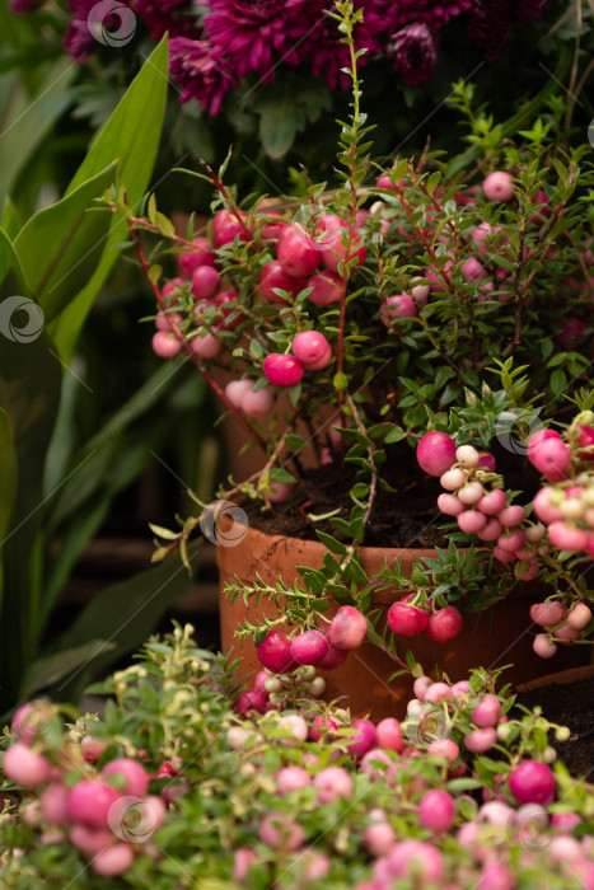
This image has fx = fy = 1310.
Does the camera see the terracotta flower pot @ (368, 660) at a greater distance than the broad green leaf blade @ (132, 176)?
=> no
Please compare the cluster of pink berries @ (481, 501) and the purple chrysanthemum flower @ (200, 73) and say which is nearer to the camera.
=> the cluster of pink berries
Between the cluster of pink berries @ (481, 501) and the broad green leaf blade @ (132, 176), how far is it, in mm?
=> I'd say 232mm.
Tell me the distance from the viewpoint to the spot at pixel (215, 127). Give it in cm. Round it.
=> Somewhere near 62cm.
